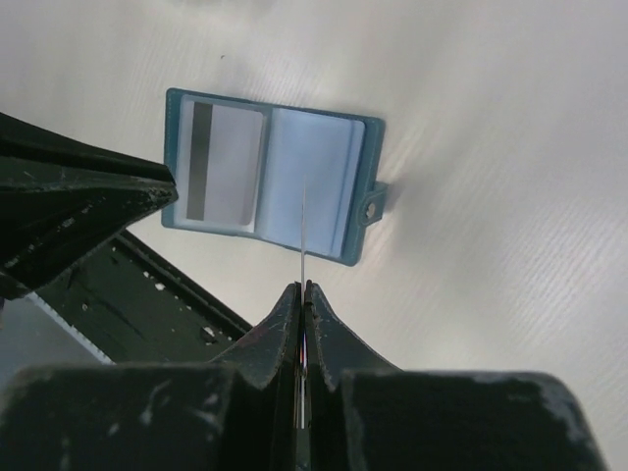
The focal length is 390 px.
Prompt: Depth estimate for the empty pocket at (309, 177), please. Tell me briefly.
Response: Looks like 0.272 m.

Prompt: Depth estimate for the striped card at (224, 162), please. Tell me briefly.
Response: Looks like 0.281 m.

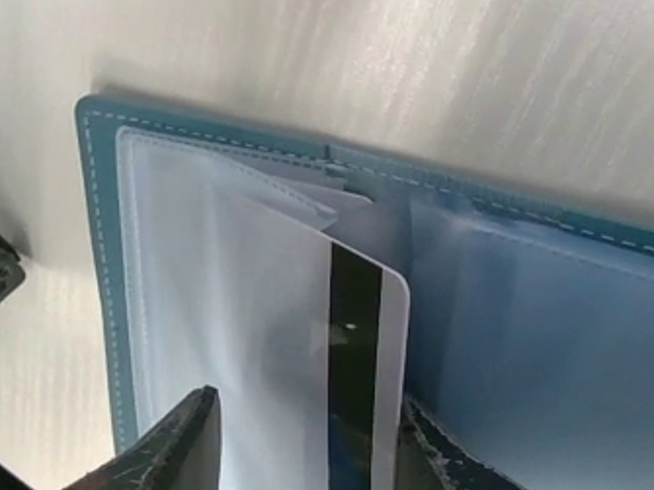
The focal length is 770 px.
Prompt: Depth estimate for the white credit card at (360, 412), please. Tell me briefly.
Response: Looks like 0.135 m.

Prompt: Depth estimate for the surface at (241, 81), please. Tell me briefly.
Response: Looks like 0.144 m.

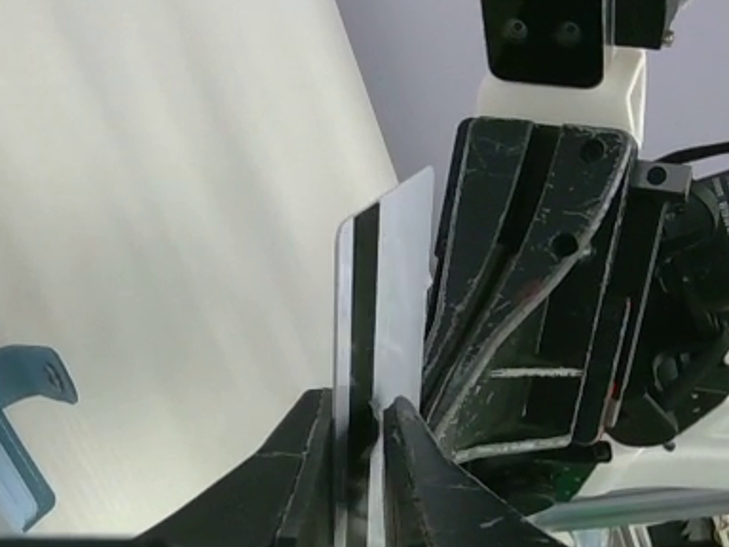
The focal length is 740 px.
Prompt: Depth estimate for the surface at (602, 386), please. Tell me briefly.
Response: Looks like 0.237 m.

Prompt: Depth estimate for the surface at (680, 230), please. Tell me briefly.
Response: Looks like 0.301 m.

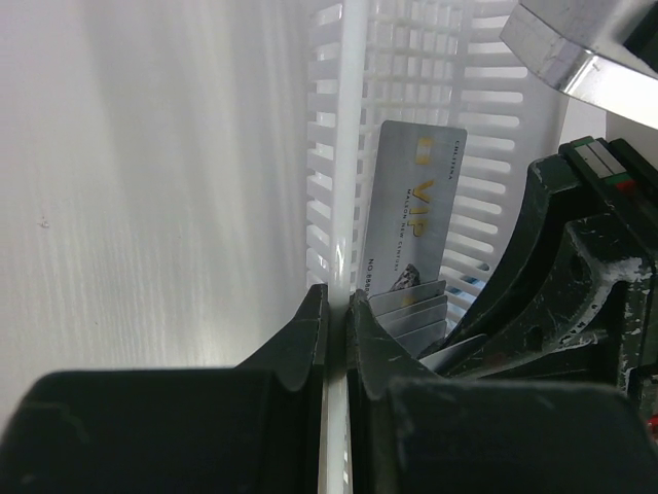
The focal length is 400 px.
Prompt: Depth estimate for the surface at (602, 312), please. Tell me briefly.
Response: Looks like 0.117 m.

Prompt: Depth estimate for the VIP card at (411, 195), please. Tell me briefly.
Response: Looks like 0.174 m.

